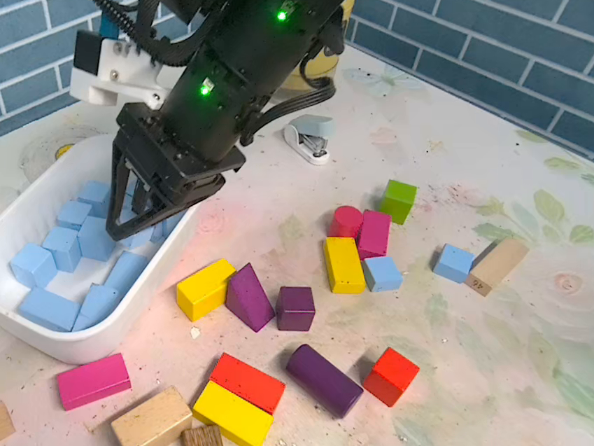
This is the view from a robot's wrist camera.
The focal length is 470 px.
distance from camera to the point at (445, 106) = 75 cm
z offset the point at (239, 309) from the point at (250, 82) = 15 cm
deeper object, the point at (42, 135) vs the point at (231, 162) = the point at (42, 135)
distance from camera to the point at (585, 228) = 62 cm
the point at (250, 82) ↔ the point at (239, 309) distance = 22 cm
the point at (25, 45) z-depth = 58 cm
